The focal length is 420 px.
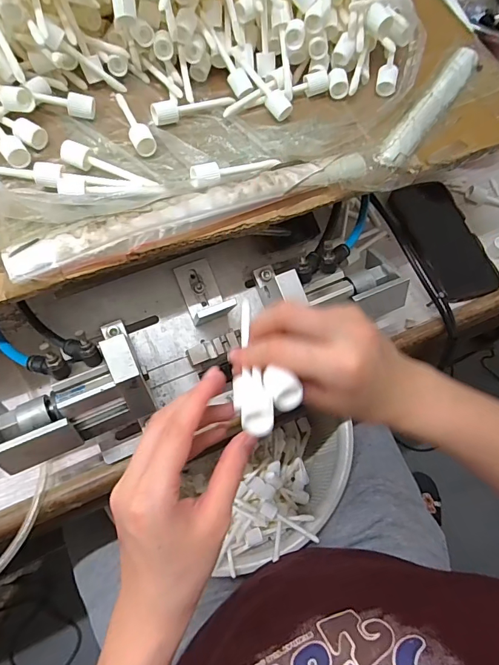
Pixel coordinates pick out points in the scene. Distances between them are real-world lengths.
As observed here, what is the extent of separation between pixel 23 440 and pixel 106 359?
0.283 feet

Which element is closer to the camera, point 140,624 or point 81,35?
point 140,624

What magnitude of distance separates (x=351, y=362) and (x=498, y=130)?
12.69 inches

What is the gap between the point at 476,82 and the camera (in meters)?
0.42

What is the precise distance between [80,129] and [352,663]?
0.44m

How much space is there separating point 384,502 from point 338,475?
72 millimetres

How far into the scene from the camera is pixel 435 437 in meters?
0.28

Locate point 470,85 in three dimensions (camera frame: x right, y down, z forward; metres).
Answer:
(0.223, -0.248, 0.418)

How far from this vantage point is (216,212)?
1.091 feet

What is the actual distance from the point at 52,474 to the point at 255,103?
15.79 inches

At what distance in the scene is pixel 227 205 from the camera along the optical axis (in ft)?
1.10

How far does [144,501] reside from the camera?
0.22m

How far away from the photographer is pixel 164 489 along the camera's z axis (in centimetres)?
22.3

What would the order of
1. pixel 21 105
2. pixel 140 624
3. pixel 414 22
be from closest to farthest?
pixel 140 624 → pixel 21 105 → pixel 414 22

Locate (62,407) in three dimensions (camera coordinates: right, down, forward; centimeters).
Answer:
(-14.5, 5.8, 32.2)

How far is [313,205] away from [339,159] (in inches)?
1.78

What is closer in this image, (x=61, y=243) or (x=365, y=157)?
(x=61, y=243)

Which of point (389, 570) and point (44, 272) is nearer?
point (44, 272)

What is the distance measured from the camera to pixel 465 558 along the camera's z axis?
1028mm

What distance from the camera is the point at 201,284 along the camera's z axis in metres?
0.41

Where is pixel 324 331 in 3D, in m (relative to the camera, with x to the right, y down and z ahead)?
(0.043, -0.001, 0.238)

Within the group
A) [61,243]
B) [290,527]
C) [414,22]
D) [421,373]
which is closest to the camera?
[421,373]

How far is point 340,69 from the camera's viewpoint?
40.4 centimetres
